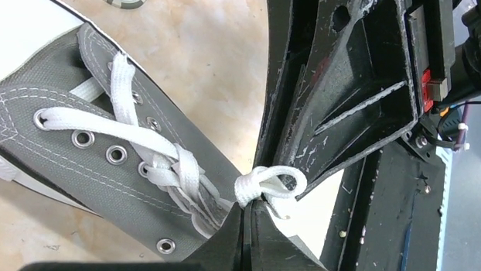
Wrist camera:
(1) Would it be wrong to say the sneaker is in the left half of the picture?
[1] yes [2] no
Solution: 2
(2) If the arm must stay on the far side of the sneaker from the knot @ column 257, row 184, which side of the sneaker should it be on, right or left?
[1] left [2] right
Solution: 1
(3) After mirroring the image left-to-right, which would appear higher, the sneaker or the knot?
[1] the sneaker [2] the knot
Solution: 1
